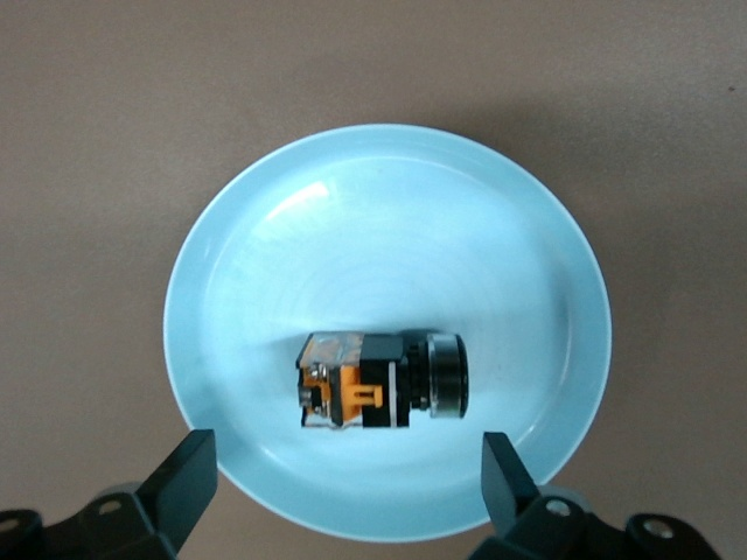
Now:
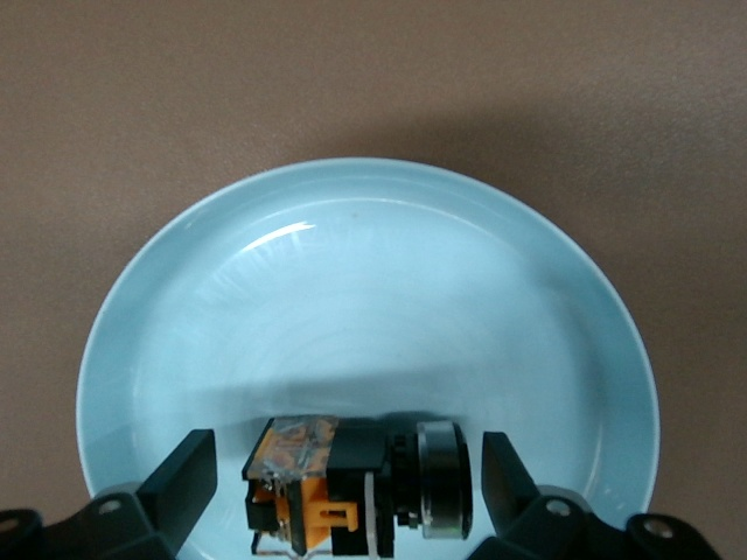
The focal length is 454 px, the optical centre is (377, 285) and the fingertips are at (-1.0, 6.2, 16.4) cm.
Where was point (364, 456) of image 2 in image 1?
[388, 350]
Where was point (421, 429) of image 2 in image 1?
[431, 339]
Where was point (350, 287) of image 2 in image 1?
[376, 228]
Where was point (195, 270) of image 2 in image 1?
[253, 215]
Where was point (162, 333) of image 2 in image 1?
[225, 264]
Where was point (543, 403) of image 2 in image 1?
[525, 323]
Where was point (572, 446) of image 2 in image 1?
[546, 358]
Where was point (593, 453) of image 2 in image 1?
[562, 365]
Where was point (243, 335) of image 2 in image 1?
[290, 266]
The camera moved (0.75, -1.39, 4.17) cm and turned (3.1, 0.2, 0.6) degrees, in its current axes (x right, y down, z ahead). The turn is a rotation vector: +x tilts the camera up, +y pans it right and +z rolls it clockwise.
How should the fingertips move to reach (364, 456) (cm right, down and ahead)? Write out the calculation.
Match in image 1: (388, 350)
Lens distortion: small
With the camera's turn undone = (388, 350) rotated by (-3.1, -0.2, -0.6) degrees = (387, 375)
Disparity in y = 375 - 456 = -81 px
Pixels from centre = 375 - 285 = 90 px
Depth = (focal length × move down - pixels from centre × move ahead) / disparity = (454 × (-1.39) - 90 × 4.17) / (-81) = (-631.06 - 375.3) / (-81) = -1006.36 / (-81) = 12.4 cm
Right of the camera = (x - centre x) × depth / focal length = (364 - 377) × 12.4 / 454 = -0.4 cm
Down from the camera = (y - centre y) × depth / focal length = (456 - 285) × 12.4 / 454 = 4.7 cm
From the fingertips = (right, down, depth) - fingertips = (-0.4, 4.7, 12.4) - (-1.0, 6.2, 16.4) = (0.6, -1.5, -4.0) cm
Would closing now pinch that exact spot? maybe
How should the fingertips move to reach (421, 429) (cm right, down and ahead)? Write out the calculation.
Match in image 1: (431, 339)
Lens distortion: small
With the camera's turn undone = (431, 339) rotated by (-3.1, -0.2, -0.6) degrees = (431, 364)
Disparity in y = 364 - 429 = -65 px
Pixels from centre = 364 - 285 = 79 px
Depth = (focal length × move down - pixels from centre × move ahead) / disparity = (454 × (-1.39) - 79 × 4.17) / (-65) = (-631.06 - 329.43) / (-65) = -960.49 / (-65) = 14.8 cm
Right of the camera = (x - centre x) × depth / focal length = (421 - 377) × 14.8 / 454 = 1.4 cm
Down from the camera = (y - centre y) × depth / focal length = (429 - 285) × 14.8 / 454 = 4.7 cm
From the fingertips = (right, down, depth) - fingertips = (1.4, 4.7, 14.8) - (-1.0, 6.2, 16.4) = (2.4, -1.5, -1.6) cm
Would closing now pinch that exact spot? maybe
